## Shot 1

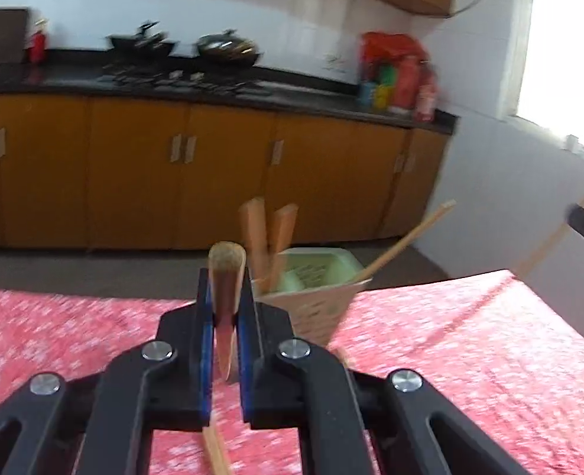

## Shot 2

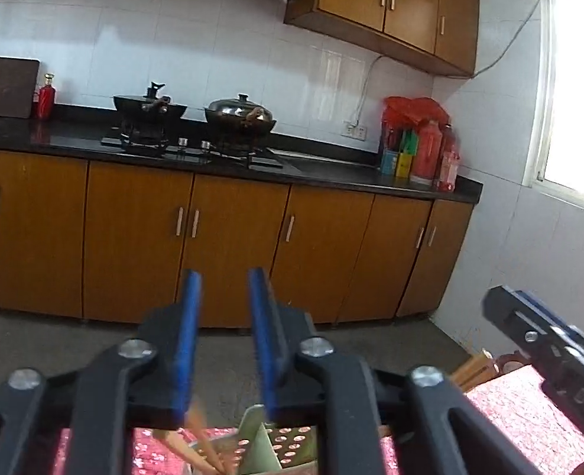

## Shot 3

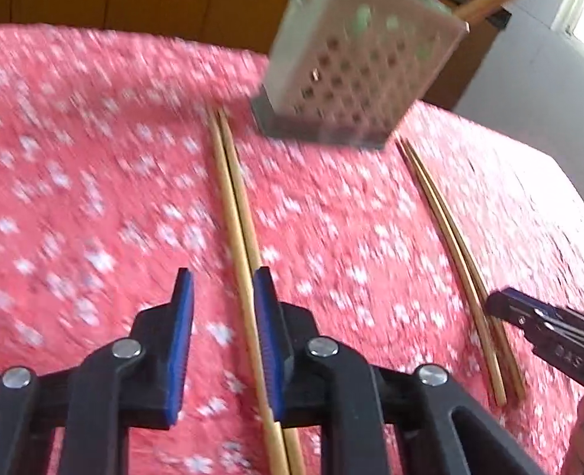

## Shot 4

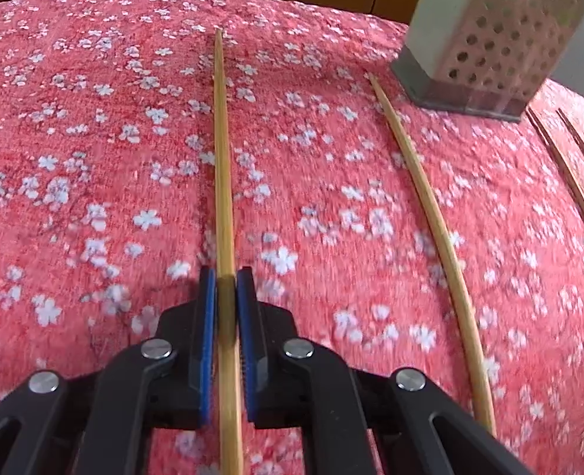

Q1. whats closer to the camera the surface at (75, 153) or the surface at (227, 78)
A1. The surface at (75, 153)

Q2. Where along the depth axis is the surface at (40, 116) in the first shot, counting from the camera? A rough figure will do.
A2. 1.0 meters

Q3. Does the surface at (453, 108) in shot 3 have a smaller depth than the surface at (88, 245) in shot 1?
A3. No

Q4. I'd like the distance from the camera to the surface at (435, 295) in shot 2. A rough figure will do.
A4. 2.0 meters

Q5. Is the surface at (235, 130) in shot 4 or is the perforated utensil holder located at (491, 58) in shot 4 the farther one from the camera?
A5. The perforated utensil holder located at (491, 58) in shot 4

